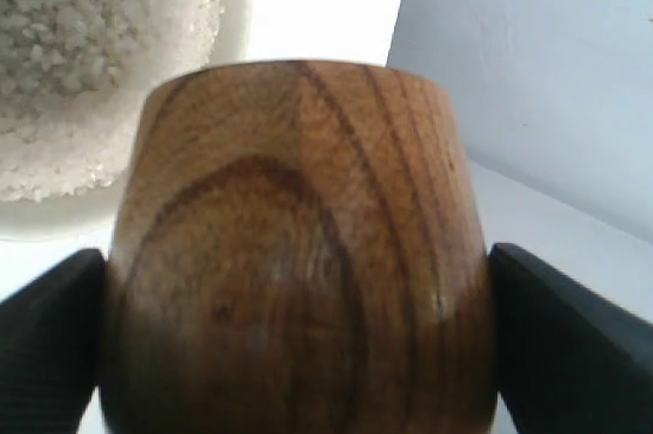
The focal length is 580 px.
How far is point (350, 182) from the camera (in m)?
0.085
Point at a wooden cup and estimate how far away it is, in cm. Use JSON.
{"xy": [297, 323], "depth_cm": 7.9}
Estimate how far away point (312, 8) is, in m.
0.339
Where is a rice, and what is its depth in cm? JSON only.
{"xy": [57, 8], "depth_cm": 16.2}
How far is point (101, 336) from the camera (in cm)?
9.7
